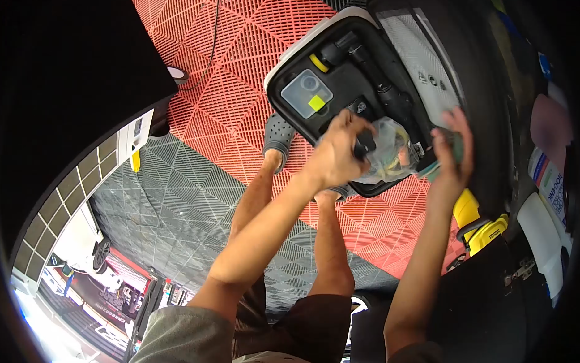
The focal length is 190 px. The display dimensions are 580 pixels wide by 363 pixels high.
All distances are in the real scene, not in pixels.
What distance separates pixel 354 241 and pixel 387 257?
398 millimetres

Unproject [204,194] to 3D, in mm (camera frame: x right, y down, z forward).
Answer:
(-479, 67, 983)

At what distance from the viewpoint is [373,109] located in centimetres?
34.1

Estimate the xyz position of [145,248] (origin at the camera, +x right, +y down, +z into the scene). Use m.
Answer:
(-2.047, 0.920, 1.990)

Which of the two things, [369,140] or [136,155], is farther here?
[136,155]

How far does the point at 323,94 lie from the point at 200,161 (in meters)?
0.709

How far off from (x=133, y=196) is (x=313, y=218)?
1.445m

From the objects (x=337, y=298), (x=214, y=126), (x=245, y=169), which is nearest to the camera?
(x=337, y=298)

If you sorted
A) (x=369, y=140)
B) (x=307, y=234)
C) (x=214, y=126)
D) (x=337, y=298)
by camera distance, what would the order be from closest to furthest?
(x=369, y=140) → (x=337, y=298) → (x=214, y=126) → (x=307, y=234)

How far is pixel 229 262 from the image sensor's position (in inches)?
9.03

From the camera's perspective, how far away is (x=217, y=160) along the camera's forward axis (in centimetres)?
82.9

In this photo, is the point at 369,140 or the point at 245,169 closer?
the point at 369,140

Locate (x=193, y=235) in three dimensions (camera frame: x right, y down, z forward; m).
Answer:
(-0.769, 0.420, 1.323)

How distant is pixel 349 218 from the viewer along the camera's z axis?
3.134 feet

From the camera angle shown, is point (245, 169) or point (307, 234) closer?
point (245, 169)

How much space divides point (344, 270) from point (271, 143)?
479 millimetres

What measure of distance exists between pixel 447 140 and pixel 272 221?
26.6 centimetres

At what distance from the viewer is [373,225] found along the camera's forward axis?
973 mm

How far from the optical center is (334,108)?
0.354 metres

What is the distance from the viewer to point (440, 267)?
0.198 meters

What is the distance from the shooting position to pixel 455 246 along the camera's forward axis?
103.3 cm

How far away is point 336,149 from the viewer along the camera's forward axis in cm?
26.1

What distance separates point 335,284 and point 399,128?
0.407 meters
